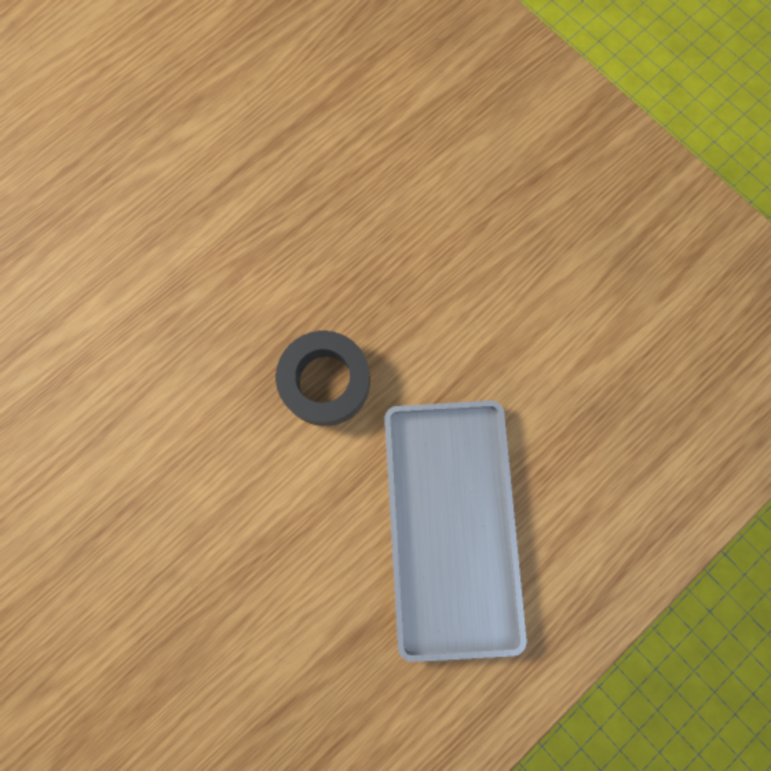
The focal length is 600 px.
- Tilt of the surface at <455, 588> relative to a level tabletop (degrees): 0 deg
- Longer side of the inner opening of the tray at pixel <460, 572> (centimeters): 13.5 cm
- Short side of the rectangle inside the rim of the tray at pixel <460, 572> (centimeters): 6.4 cm
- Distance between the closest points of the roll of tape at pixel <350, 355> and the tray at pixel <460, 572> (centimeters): 1.5 cm
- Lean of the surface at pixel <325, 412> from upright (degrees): 90 deg
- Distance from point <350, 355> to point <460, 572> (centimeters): 13.9 cm
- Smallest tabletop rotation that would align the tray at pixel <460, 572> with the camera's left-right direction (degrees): 87 deg
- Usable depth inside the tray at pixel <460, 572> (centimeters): 0.8 cm
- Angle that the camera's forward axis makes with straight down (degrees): 11 deg
